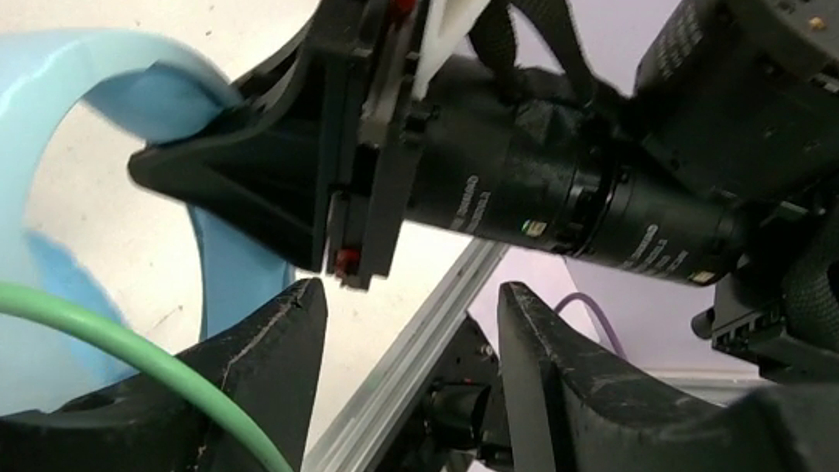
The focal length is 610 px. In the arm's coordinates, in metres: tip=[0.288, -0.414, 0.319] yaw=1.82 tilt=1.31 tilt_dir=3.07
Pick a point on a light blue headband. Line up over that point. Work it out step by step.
Light blue headband: pixel (14, 85)
Where the gripper would land: (18, 347)
Gap right in the image ≈ -0.085 m
Gap up in the image ≈ 0.029 m
Image right, in the arm's axes = (cos(yaw), sin(yaw)) = (cos(1.82), sin(1.82)) = (-0.247, 0.969)
Image up, in the arm's axes = (-sin(yaw), cos(yaw)) = (-0.969, -0.247)
Move = gap right × image right + gap up × image up = -0.085 × (-0.247, 0.969) + 0.029 × (-0.969, -0.247) = (-0.007, -0.090) m
New position = tip + move = (0.288, -0.414) + (-0.007, -0.090) = (0.281, -0.504) m
Distance to move = √((-0.007)² + (-0.090)²) = 0.090 m
Lined up already (within 0.02 m)? 0.090 ≥ 0.02, so no
